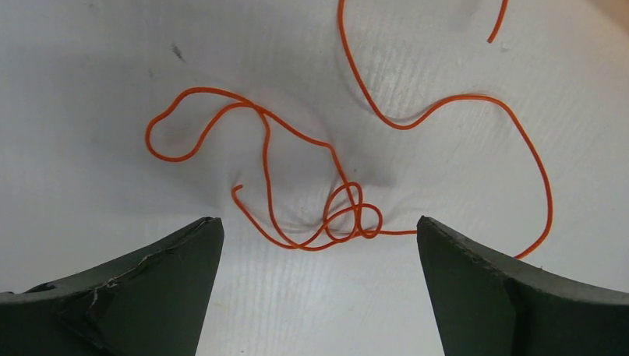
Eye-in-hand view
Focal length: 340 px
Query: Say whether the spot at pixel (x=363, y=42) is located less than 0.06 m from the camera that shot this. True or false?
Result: False
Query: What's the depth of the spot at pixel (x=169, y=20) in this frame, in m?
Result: Approximately 0.124 m
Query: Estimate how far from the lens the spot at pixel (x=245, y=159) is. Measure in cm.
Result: Approximately 15.0 cm
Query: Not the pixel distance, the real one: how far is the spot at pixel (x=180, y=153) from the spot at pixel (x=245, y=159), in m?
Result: Approximately 0.027 m
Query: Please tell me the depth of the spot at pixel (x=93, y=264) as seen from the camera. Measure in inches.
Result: Approximately 6.4 in
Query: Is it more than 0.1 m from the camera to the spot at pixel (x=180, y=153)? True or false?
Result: True
